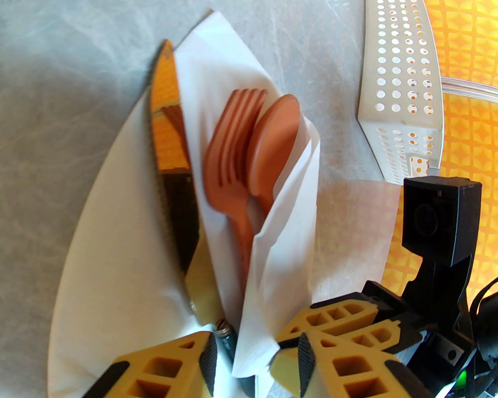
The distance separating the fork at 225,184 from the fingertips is 0.05 m.
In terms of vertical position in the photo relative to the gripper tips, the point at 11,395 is further down.
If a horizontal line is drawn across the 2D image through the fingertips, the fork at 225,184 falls above it.
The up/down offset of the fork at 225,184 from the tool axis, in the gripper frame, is 0.05 m up.
